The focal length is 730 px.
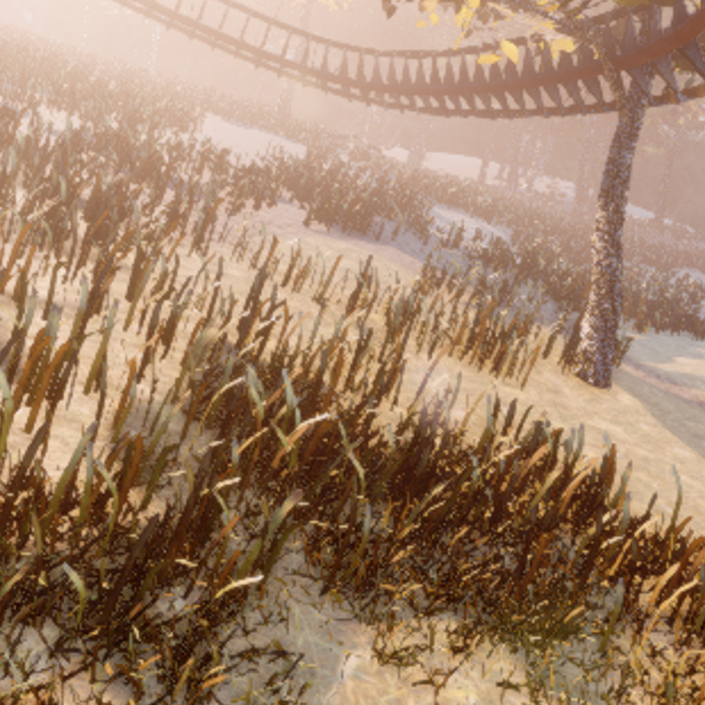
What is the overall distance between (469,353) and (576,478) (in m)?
6.43

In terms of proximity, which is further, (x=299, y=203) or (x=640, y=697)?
(x=299, y=203)

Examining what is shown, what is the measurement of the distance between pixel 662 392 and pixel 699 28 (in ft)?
29.3

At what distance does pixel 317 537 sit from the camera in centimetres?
738

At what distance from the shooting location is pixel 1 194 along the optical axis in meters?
12.2

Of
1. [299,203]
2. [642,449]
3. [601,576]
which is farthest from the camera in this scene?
[299,203]

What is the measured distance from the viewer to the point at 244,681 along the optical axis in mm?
5825

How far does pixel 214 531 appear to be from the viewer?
6.64 m

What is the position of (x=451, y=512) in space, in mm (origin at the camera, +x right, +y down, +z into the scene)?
(1118, 1709, 8627)

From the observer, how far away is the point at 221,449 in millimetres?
7040

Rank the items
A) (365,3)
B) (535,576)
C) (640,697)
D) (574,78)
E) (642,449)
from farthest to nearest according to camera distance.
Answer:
1. (365,3)
2. (574,78)
3. (642,449)
4. (535,576)
5. (640,697)

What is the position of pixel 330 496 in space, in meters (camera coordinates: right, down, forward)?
(-0.23, 1.48, 8.32)

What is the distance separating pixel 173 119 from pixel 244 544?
26.3 metres

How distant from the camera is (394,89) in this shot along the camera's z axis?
25.1 meters

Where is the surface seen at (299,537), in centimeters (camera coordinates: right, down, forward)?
(-51, 171, 750)

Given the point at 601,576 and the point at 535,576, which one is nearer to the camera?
the point at 535,576

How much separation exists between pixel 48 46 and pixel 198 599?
4289 centimetres

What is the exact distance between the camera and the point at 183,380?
9371 millimetres

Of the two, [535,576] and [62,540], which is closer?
[62,540]

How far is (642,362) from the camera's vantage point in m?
20.5

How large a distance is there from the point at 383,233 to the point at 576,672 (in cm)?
1806

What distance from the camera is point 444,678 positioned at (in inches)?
244

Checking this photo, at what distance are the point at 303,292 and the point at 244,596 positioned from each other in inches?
354
